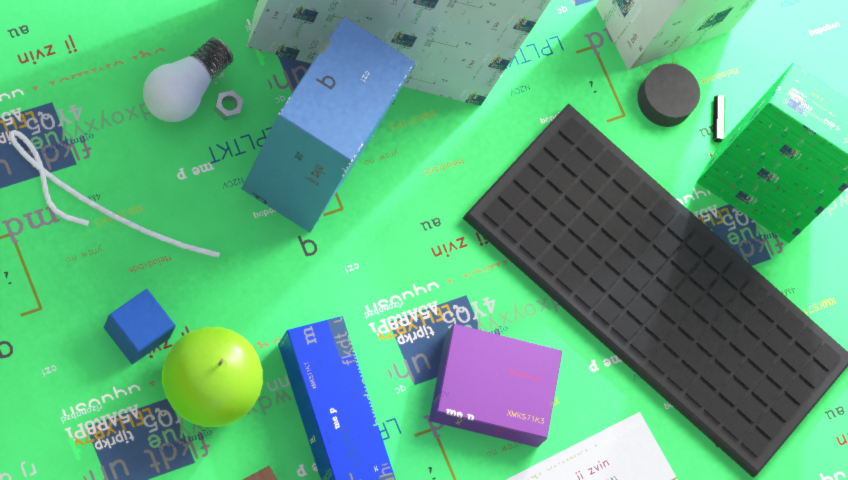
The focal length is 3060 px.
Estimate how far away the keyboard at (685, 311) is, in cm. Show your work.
True size ≈ 30.0 cm
Opposite edges: (516, 160), (804, 418)
Size in pixels = √((804 − 516)² + (418 − 160)²) = 387 px
Distance = focal length × true size ÷ size in pixels = 3060 × 30.0 ÷ 387 = 237.2 cm
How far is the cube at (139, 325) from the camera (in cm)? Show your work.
True size ≈ 4.3 cm
Opposite edges: (116, 343), (162, 309)
Size in pixels = √((162 − 116)² + (343 − 309)²) = 57 px
Distance = focal length × true size ÷ size in pixels = 3060 × 4.3 ÷ 57 = 230.8 cm
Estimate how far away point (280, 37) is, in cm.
234.9
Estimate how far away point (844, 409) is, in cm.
239.3
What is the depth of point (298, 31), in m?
2.333
